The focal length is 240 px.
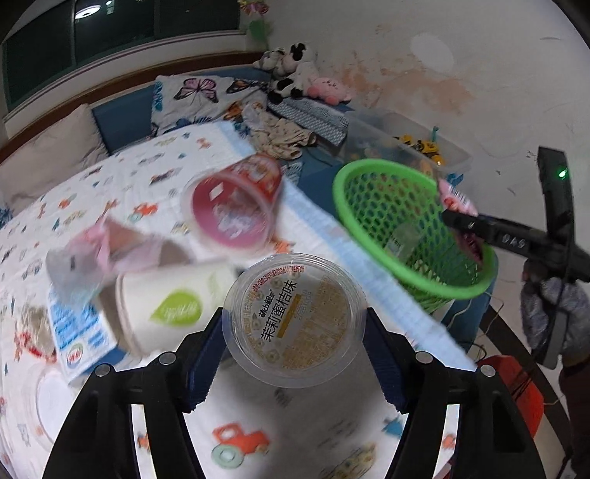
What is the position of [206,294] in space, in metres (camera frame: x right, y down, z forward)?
(-0.059, 0.036, 0.150)

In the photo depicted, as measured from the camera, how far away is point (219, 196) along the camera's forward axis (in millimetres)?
256

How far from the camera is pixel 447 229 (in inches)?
14.89

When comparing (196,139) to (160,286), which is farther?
(196,139)

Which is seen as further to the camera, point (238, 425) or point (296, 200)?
point (296, 200)

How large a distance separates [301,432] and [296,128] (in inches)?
43.85

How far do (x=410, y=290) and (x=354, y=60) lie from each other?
116.0 cm

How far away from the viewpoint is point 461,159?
0.698 metres

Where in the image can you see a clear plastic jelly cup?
(290, 336)

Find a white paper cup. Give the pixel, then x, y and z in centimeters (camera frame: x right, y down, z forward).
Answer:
[170,301], at (-8.0, 3.9, 13.6)

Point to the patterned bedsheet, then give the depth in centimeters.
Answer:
(255, 421), 13.4 centimeters

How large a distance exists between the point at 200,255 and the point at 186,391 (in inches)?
7.42

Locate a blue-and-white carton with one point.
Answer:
[81, 336]

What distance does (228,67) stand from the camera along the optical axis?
3.577 feet

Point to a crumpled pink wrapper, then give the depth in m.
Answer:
(96, 251), 0.123 m

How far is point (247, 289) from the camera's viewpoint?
0.116m

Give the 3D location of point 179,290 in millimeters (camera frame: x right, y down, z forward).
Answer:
(-75, 33, 141)

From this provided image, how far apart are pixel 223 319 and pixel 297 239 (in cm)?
16.0

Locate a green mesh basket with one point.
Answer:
[372, 173]

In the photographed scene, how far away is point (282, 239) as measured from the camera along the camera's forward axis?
0.835ft

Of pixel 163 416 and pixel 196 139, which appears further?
pixel 196 139

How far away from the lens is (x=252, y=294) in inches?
4.59

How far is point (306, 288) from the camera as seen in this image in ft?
0.399
